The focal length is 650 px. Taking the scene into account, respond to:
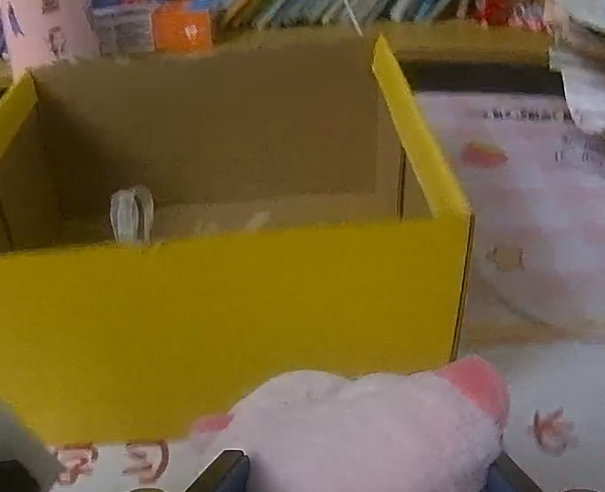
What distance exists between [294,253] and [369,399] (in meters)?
0.12

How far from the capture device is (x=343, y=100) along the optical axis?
440mm

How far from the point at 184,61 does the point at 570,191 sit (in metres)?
0.30

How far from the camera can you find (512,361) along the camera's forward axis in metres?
0.35

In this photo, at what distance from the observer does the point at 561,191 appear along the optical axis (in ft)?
1.59

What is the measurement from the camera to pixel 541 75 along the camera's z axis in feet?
2.16

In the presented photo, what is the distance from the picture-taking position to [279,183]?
47.5 cm

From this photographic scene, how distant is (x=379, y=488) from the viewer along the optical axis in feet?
0.38

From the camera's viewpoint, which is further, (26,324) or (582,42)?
(582,42)

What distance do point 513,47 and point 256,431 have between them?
1.976ft

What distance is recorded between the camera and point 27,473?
6.03 inches

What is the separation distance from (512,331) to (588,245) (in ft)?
0.37

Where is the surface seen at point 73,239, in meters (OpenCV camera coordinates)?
(-0.164, -0.007, 0.455)

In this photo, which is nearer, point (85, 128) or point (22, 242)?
point (22, 242)

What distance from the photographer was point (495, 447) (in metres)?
0.13

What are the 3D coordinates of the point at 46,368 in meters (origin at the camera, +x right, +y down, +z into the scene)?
(-0.115, 0.052, 0.277)

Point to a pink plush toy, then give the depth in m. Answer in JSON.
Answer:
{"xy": [375, 481], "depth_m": 0.117}

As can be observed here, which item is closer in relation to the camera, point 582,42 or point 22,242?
point 22,242
